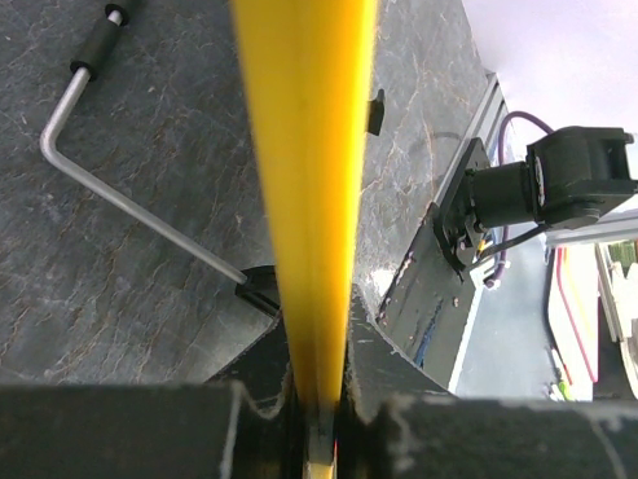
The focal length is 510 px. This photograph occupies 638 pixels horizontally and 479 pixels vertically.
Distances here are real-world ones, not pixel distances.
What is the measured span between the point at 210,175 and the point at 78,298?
88 millimetres

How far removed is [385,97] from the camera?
422 millimetres

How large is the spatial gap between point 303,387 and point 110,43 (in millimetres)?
185

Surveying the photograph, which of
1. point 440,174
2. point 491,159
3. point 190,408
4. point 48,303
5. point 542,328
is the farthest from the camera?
point 542,328

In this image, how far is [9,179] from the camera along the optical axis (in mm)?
171

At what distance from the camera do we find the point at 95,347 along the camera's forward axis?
18.7 centimetres

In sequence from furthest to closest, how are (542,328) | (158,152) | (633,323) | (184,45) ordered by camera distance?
1. (633,323)
2. (542,328)
3. (184,45)
4. (158,152)

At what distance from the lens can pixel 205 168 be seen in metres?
0.24

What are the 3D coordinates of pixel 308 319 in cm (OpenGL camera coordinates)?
(-0.1, -1.0, -6.3)

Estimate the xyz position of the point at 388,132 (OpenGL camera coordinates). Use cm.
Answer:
(5.8, 8.9, -42.0)

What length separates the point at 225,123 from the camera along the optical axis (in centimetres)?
26.1

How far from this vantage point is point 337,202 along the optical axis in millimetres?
50

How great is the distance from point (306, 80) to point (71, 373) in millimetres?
173

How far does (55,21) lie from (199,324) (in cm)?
13.5

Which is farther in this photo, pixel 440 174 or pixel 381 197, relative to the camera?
pixel 440 174

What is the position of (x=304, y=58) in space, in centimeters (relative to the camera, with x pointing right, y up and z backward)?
(-0.1, 1.4, -3.9)

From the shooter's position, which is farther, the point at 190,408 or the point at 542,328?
the point at 542,328

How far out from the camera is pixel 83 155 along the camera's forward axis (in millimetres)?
194

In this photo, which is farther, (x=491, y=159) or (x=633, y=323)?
(x=633, y=323)

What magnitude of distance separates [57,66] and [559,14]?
0.68 meters

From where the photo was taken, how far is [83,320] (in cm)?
18.5

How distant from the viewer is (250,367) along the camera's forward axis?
0.09 meters

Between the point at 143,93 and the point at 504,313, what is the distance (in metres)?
0.51
